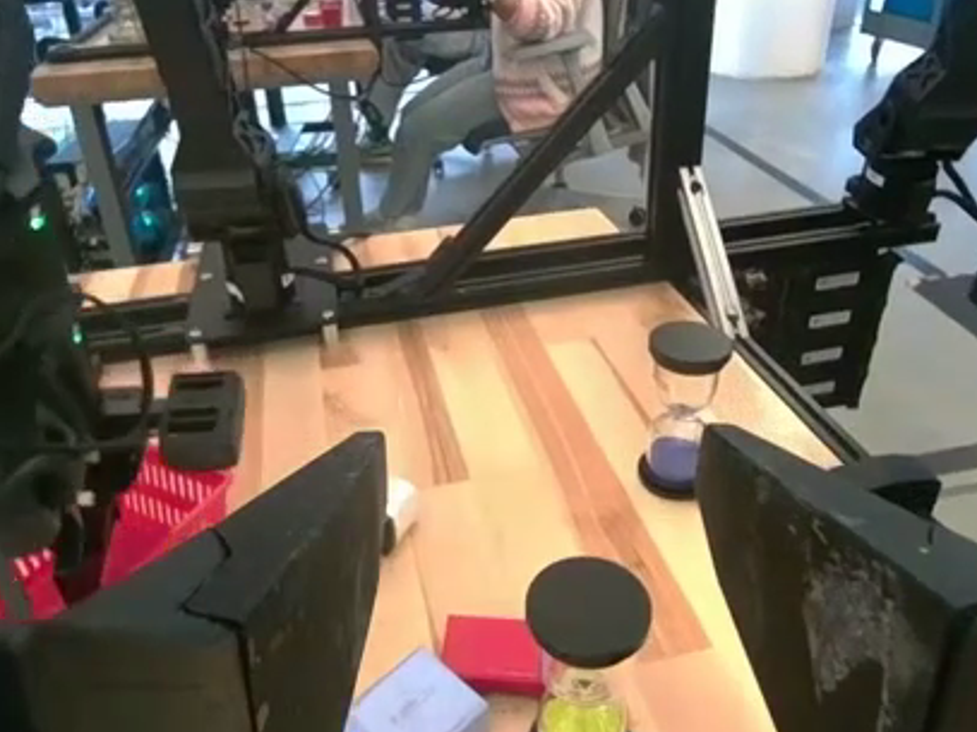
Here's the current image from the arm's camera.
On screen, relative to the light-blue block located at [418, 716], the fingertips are higher.
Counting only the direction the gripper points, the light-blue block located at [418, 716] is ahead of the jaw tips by 15.5 centimeters.
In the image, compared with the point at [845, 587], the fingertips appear higher.
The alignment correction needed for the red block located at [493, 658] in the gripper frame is 0.5 centimeters left and 21.2 centimeters down.
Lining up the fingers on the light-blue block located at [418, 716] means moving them 3.7 centimeters left and 21.0 centimeters down.
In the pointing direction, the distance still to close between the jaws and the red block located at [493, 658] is 19.1 centimeters.
